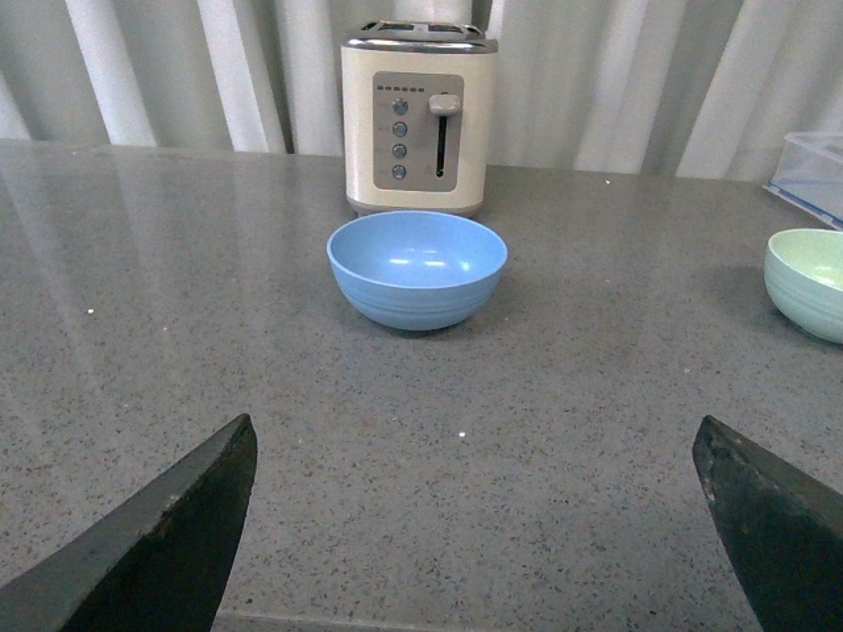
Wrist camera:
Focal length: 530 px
Could you tell me the width of the blue bowl @ (418, 270)?
A) 11.7 cm
B) 7.1 cm
Answer:
A
I'd like to know the distance between the green bowl @ (810, 282) and the blue bowl @ (418, 270).
A) 29.8 cm
B) 19.6 cm
Answer:
A
